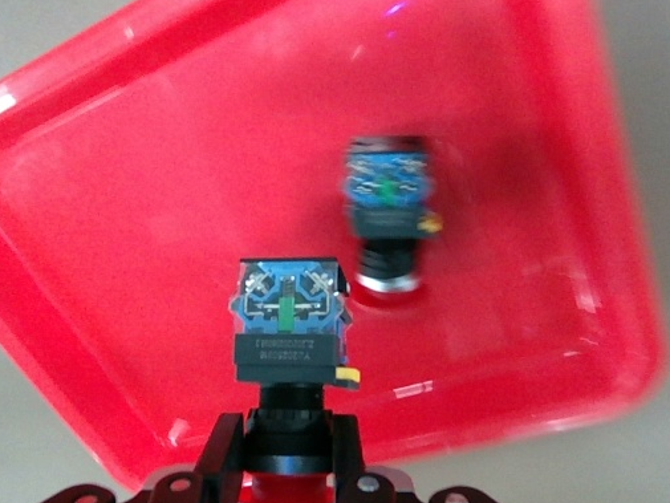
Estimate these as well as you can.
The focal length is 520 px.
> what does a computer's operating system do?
it manages the hardware and lets other programs run on it.
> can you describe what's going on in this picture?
a black gripper at the bottom is holding a push button switch with a black body and a blue section behind a clear cover. a second, similar switch is a bit blurry over a big red tray. the tray sits on a plain greyish surface.
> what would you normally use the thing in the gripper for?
it's normally pressed to control an electrical circuit, like starting or stopping a machine.
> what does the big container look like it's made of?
it looks like shiny moulded plastic.
> Tell me how far into the scene the button seen at [289, 336] sits, measured from the camera. I need it in m. Leave out the unit.
0.152
> How far is the red tray seen at [89, 286] from me, looking through this camera? I need it in m. Leave out the unit.
0.300
